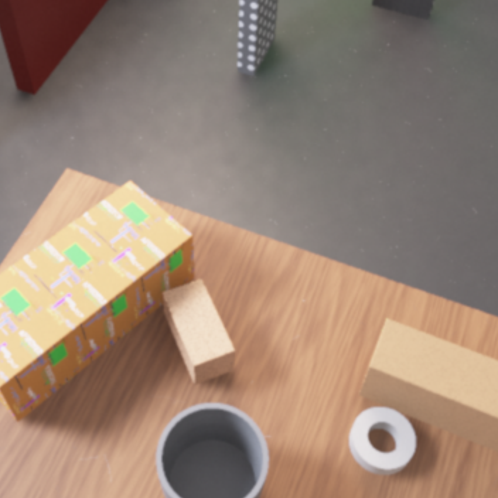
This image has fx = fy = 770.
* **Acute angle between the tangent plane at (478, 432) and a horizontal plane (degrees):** 90°
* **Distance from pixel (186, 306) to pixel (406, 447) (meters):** 0.260 metres
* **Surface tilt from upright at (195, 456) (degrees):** 90°
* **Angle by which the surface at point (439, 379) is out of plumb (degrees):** 90°
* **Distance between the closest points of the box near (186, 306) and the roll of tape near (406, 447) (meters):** 0.135 metres
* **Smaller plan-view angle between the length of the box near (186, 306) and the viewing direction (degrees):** 27°
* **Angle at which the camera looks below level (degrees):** 57°
